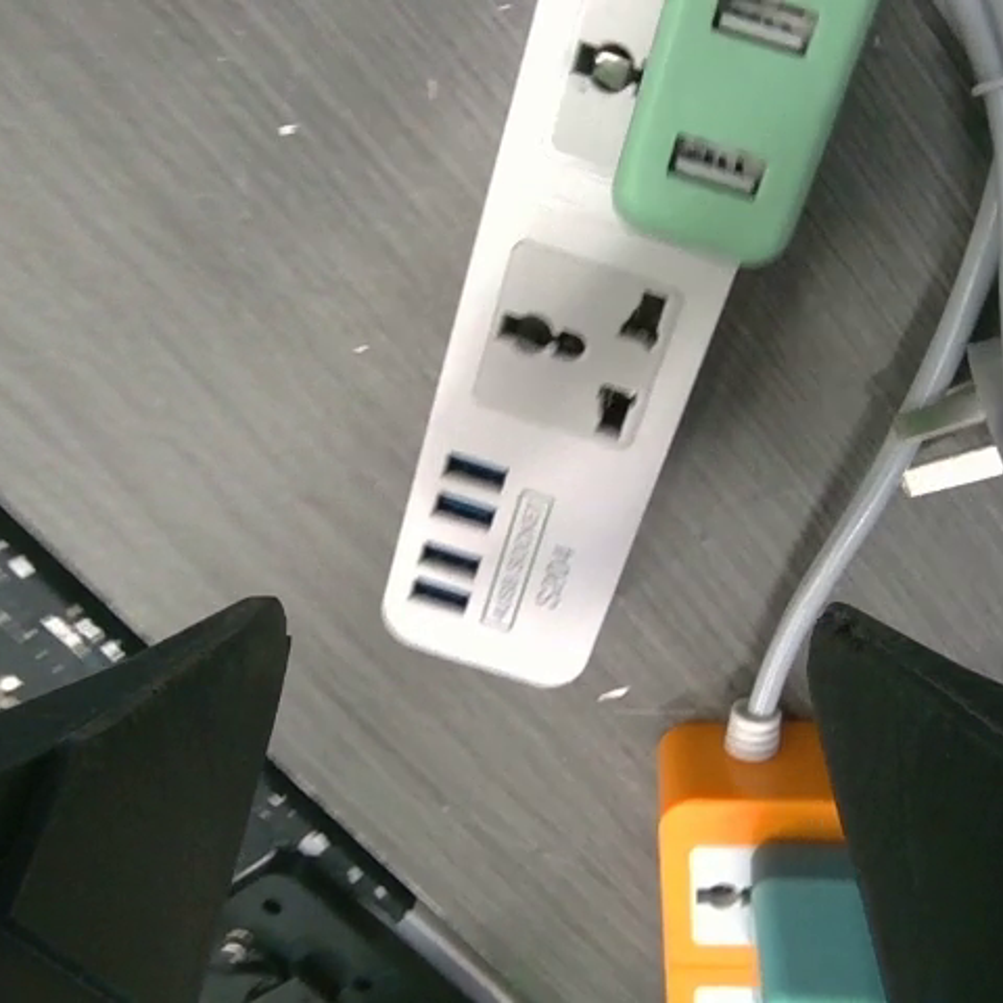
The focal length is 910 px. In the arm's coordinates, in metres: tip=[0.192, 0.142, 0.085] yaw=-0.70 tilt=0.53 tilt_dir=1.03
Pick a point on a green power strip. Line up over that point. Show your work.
Green power strip: pixel (749, 57)
Going straight down, the gripper lands at: (562, 524)
Error right in the image ≈ 0.028 m
Error up in the image ≈ 0.083 m
Image right, in the arm's axes = (cos(yaw), sin(yaw)) = (cos(-0.70), sin(-0.70)) = (0.765, -0.644)
Image up, in the arm's axes = (-sin(yaw), cos(yaw)) = (0.644, 0.765)
Move = error right × image right + error up × image up = 0.028 × (0.765, -0.644) + 0.083 × (0.644, 0.765) = (0.075, 0.045) m
Target = tip + move = (0.192, 0.142) + (0.075, 0.045) = (0.267, 0.187) m
Distance to move = √(0.075² + 0.045²) = 0.087 m
Already lined up (within 0.02 m)? 0.087 ≥ 0.02, so no
